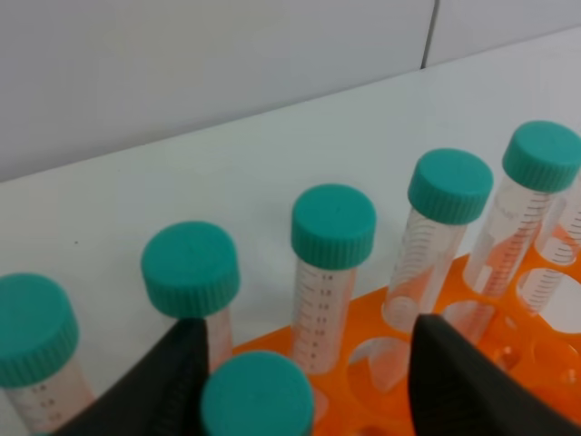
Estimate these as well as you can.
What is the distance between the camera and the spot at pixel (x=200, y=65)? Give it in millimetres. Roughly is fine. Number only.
386
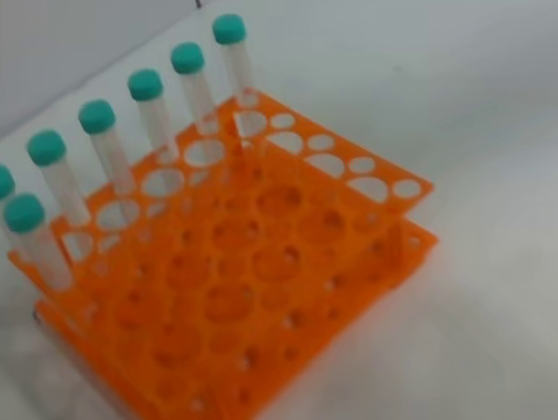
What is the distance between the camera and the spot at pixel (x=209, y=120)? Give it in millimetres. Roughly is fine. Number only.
507
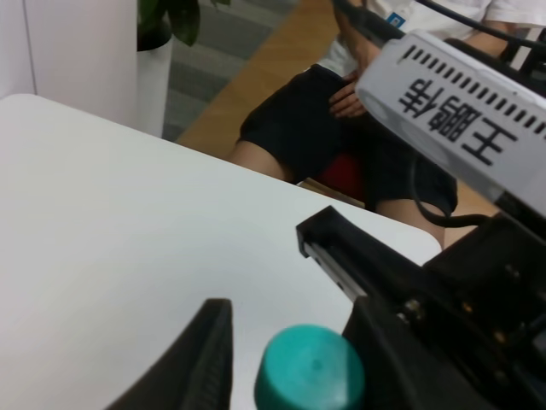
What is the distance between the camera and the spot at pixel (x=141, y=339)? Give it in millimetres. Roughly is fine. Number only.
395
